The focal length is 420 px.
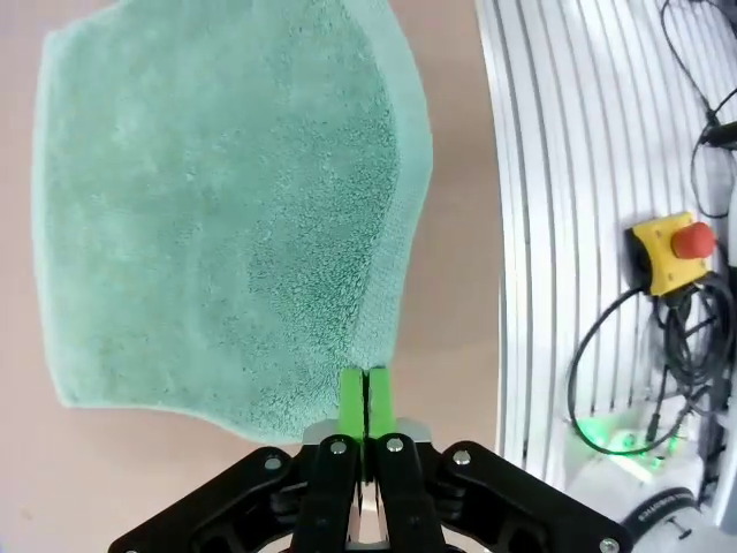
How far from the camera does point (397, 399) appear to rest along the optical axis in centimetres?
29.2

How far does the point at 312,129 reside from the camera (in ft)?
0.84

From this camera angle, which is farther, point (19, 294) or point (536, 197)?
point (536, 197)

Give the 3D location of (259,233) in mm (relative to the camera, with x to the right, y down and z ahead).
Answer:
(-70, -33, 264)

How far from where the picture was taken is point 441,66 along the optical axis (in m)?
0.27

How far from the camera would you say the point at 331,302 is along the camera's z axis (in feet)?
0.88

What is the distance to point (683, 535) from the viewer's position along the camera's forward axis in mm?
260

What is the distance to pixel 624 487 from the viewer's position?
1.201 feet

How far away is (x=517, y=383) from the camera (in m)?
0.43

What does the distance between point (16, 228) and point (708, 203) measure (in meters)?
0.79

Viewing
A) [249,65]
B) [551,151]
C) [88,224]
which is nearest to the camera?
[249,65]

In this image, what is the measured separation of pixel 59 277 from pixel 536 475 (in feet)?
1.79

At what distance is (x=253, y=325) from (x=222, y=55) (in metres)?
0.19

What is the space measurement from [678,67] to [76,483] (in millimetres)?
871

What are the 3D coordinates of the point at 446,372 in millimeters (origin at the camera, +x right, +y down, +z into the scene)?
(56, 63, 291)

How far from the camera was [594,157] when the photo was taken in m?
0.42

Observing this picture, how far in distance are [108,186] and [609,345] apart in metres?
0.53

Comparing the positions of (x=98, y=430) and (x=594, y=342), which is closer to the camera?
(x=98, y=430)

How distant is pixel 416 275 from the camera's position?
28.4cm

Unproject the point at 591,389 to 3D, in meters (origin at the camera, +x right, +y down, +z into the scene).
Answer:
(0.267, 0.126, 0.439)

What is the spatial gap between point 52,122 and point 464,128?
339 millimetres

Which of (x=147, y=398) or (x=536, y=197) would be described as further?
(x=536, y=197)

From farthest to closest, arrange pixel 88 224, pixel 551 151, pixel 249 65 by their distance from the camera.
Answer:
pixel 551 151
pixel 88 224
pixel 249 65
